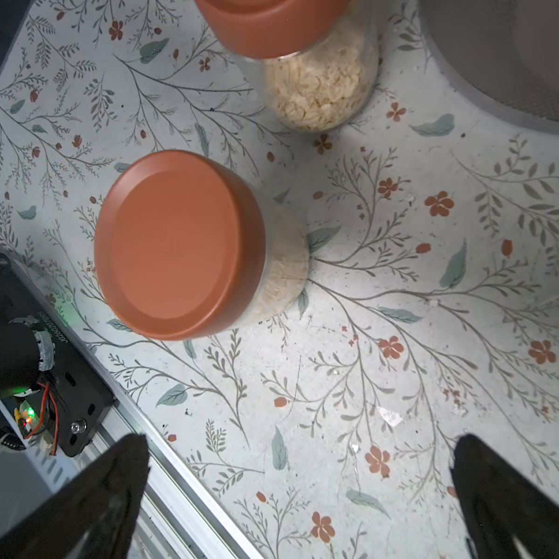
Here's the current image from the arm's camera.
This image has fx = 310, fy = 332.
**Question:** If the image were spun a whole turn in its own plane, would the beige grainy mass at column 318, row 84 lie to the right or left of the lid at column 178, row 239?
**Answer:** right

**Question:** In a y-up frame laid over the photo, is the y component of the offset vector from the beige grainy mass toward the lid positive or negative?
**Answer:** negative

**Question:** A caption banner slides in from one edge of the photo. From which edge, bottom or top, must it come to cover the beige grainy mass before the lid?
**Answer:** top

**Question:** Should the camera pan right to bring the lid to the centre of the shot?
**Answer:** no

